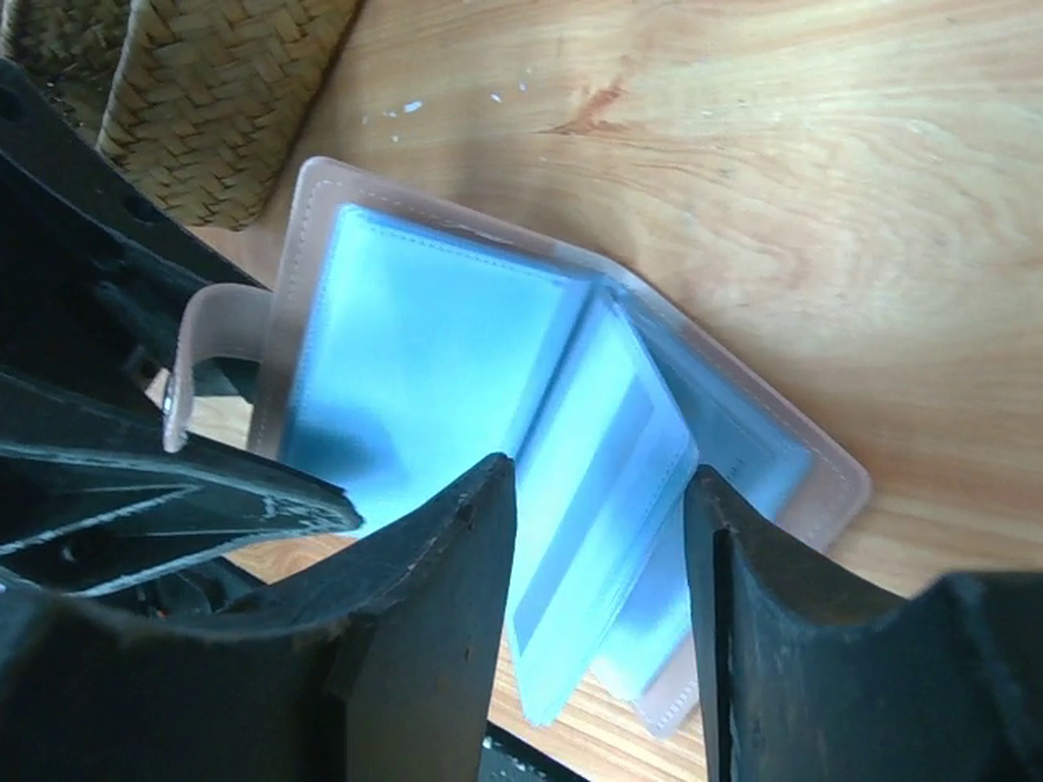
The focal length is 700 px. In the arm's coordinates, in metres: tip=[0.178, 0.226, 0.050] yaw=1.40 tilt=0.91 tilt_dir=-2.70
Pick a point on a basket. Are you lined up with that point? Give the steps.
Basket: pixel (178, 80)
Going straight down, the gripper lands at: (612, 466)
Offset right in the image ~ -0.151 m
Offset up in the image ~ 0.102 m
Image right, in the arm's axes = (cos(yaw), sin(yaw)) = (cos(1.40), sin(1.40)) = (0.170, 0.985)
Image up, in the arm's axes = (-sin(yaw), cos(yaw)) = (-0.985, 0.170)
Move = offset right * image right + offset up * image up = -0.151 * (0.170, 0.985) + 0.102 * (-0.985, 0.170) = (-0.126, -0.131) m
Target = tip + move = (0.178, 0.226) + (-0.126, -0.131) = (0.052, 0.095) m
Length of the move = sqrt((-0.126)**2 + (-0.131)**2) = 0.182 m
Lined up (within 0.02 m)? 0.182 >= 0.02, so no
